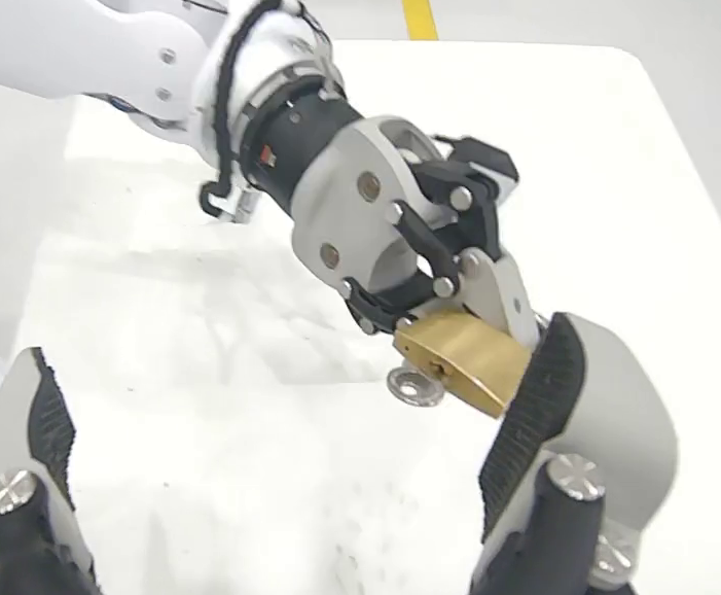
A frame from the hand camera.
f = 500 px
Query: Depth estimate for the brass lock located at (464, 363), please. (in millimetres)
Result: 174 millimetres.
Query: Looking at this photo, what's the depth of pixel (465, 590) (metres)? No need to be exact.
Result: Roughly 0.30 metres from the viewpoint.
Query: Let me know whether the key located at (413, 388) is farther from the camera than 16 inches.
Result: no
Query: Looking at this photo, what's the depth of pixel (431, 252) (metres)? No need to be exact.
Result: 0.19 metres or so.
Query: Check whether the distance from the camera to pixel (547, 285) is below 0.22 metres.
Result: no
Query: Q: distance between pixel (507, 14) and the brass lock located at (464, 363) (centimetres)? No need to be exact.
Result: roughly 219 centimetres
